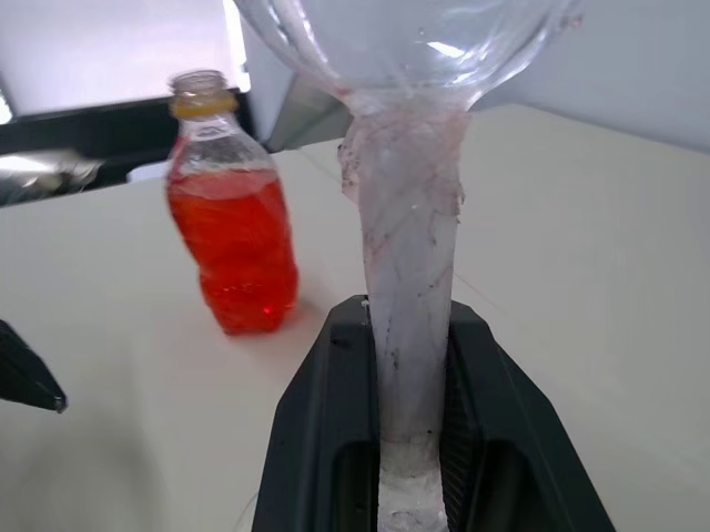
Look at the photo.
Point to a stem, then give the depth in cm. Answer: (406, 333), 6.9 cm
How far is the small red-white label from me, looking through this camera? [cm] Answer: Not in this picture
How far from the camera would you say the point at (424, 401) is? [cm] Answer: ~7.3 cm
